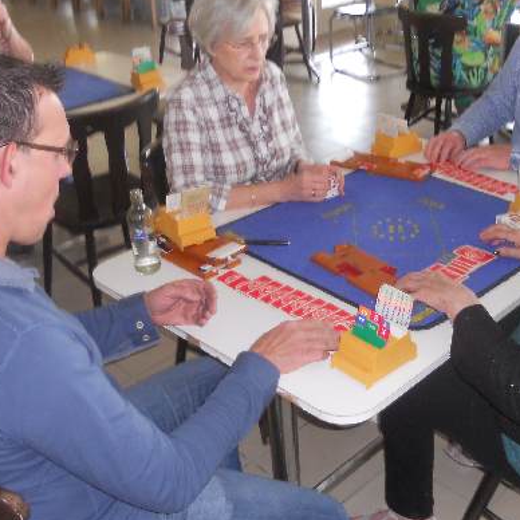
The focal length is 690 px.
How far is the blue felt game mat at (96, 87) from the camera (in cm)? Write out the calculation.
Edges: (63, 103), (130, 86)
True size ≈ 29.6 cm
Size in pixels = √((130 − 63)² + (103 − 86)²) = 69 px
Distance = focal length × true size ÷ size in pixels = 690 × 29.6 ÷ 69 = 296.0 cm
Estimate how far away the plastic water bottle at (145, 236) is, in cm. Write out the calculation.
Edges: (134, 188), (150, 273)
True size ≈ 20.9 cm
Size in pixels = √((150 − 134)² + (273 − 188)²) = 86 px
Distance = focal length × true size ÷ size in pixels = 690 × 20.9 ÷ 86 = 167.7 cm
